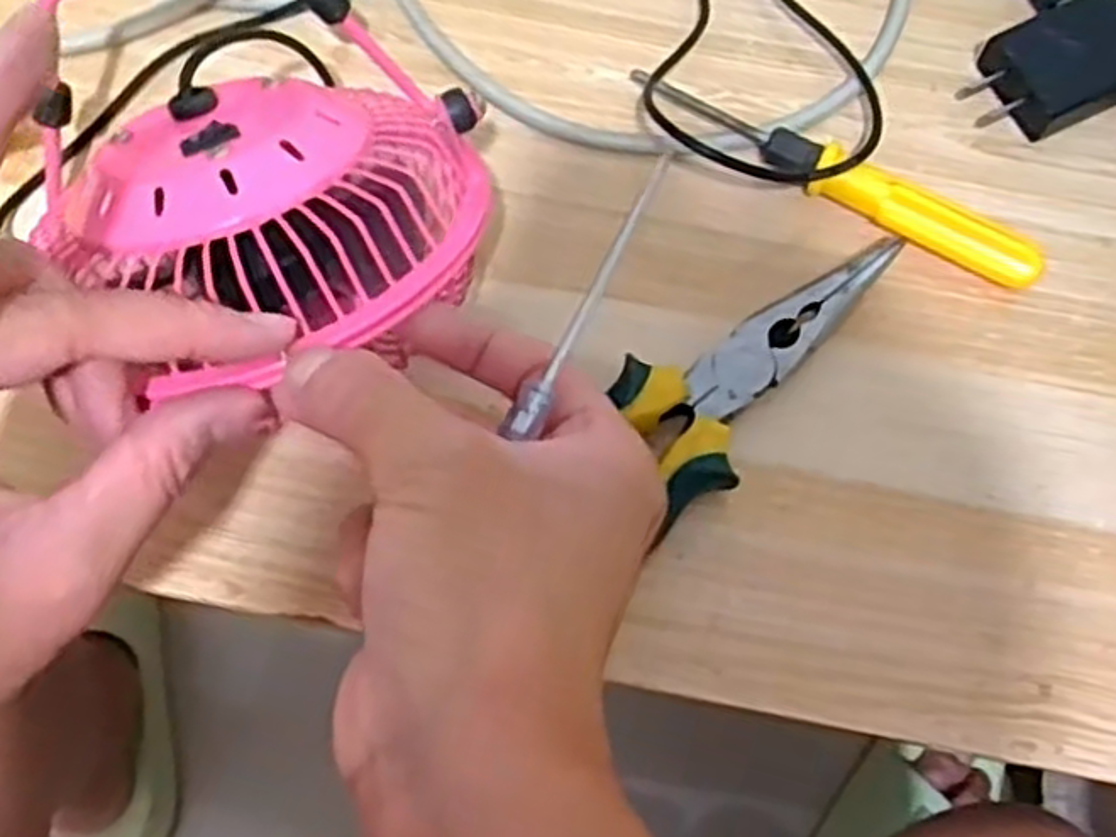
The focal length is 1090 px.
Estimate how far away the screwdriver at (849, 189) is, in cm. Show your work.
Edges: (656, 89), (1040, 275)
Physical size across the view ≈ 14.7 cm
Apparent size = √((1040 - 656)² + (275 - 89)²) = 427 px
Depth = focal length × physical size / apparent size = 1090 × 14.7 / 427 = 37.5 cm
